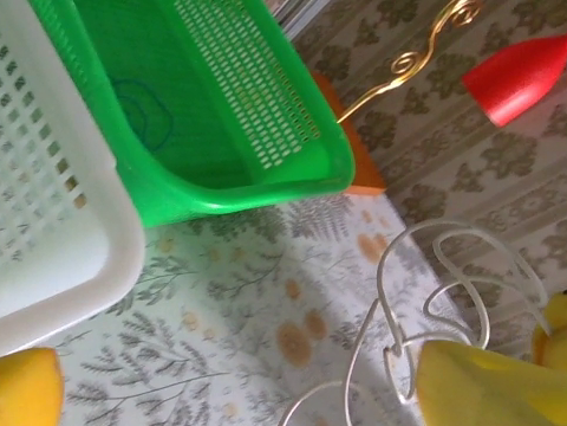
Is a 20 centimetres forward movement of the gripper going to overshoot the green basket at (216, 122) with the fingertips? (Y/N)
N
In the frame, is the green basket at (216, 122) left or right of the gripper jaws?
left
